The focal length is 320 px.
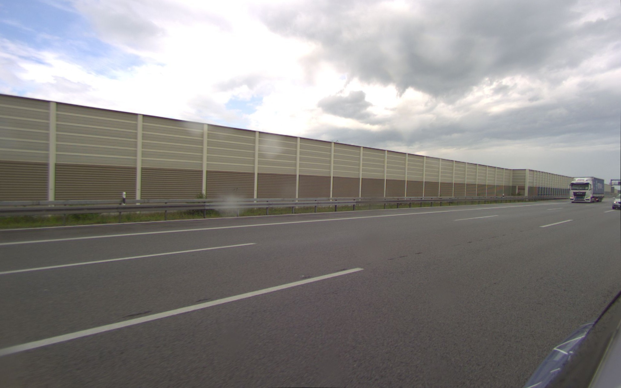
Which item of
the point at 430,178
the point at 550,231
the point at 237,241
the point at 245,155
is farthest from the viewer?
the point at 430,178

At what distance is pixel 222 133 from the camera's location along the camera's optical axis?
22.4 m

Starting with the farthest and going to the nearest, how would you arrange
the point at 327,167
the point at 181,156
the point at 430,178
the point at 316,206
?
the point at 430,178 > the point at 327,167 > the point at 316,206 > the point at 181,156

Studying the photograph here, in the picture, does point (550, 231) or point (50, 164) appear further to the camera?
point (50, 164)

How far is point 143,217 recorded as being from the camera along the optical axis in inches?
641

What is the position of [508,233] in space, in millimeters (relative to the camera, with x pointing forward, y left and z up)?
(11138, -7031, -1447)

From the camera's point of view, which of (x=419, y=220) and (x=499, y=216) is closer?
(x=419, y=220)

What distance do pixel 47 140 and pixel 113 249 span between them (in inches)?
495

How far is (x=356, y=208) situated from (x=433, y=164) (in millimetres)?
19804

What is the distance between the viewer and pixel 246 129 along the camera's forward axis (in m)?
23.6

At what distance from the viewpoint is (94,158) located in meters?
17.6

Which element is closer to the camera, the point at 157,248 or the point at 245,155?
the point at 157,248

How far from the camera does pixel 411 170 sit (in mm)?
37648

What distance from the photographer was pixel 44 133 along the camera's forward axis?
16.2 metres

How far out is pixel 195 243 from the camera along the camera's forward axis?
900 centimetres

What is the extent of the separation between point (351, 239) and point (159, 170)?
1458 cm

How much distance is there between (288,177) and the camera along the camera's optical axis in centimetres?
2595

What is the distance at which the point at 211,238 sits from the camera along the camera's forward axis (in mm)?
9833

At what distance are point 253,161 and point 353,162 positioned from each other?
36.3ft

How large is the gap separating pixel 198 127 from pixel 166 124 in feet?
6.70

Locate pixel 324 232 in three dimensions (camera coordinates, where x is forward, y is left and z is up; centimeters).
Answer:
(1112, -62, -141)

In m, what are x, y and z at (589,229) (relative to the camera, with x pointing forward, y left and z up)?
(12.71, -11.19, -1.49)

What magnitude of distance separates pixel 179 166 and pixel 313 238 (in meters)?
13.8
